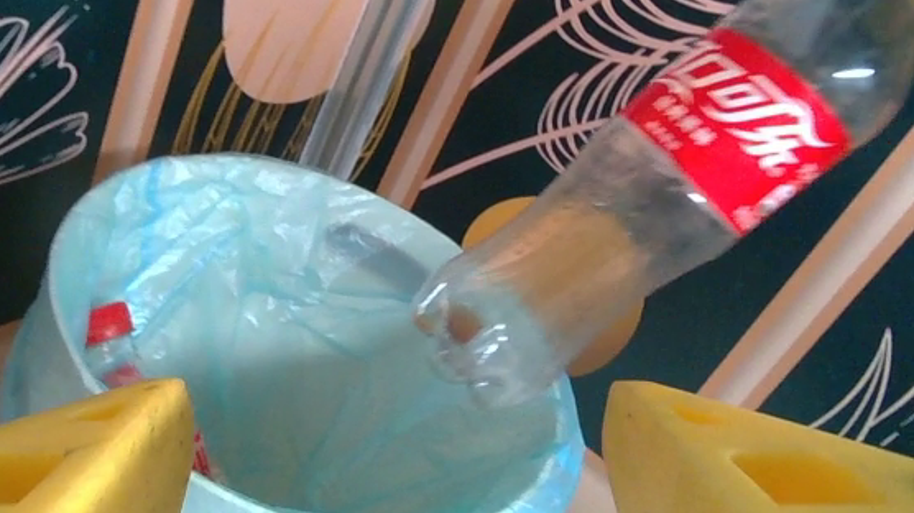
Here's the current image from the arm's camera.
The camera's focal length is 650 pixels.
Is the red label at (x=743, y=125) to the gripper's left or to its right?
right
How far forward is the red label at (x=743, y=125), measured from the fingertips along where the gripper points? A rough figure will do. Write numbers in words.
thirteen centimetres
